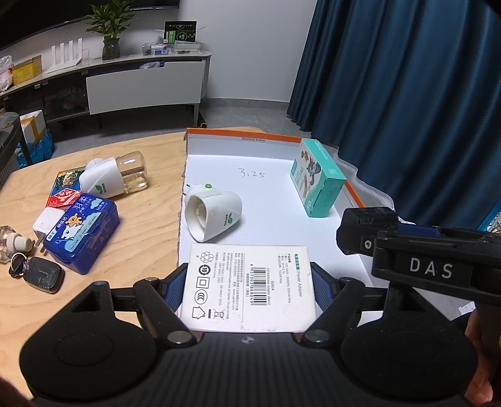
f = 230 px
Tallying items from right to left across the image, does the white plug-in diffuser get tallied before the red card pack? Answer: Yes
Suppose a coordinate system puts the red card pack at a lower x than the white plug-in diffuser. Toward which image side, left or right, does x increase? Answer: Right
